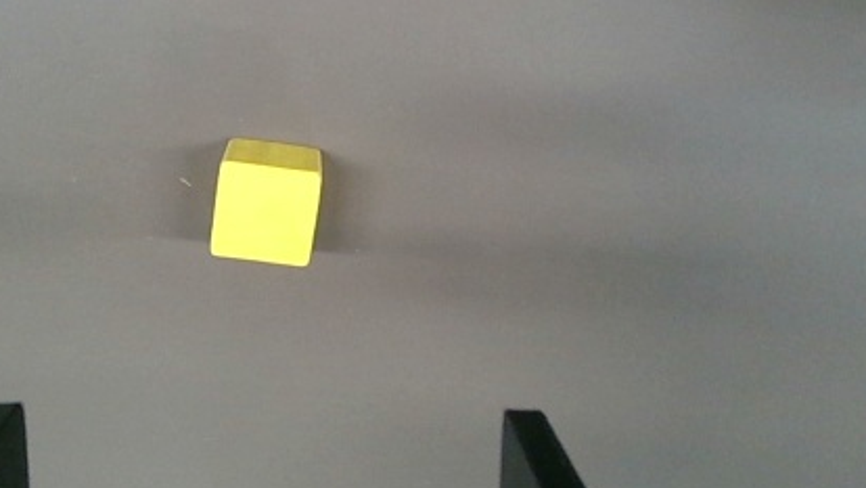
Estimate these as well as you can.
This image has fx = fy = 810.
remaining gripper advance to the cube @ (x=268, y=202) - 9 in
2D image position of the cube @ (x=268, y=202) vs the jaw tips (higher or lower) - higher
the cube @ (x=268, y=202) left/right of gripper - left
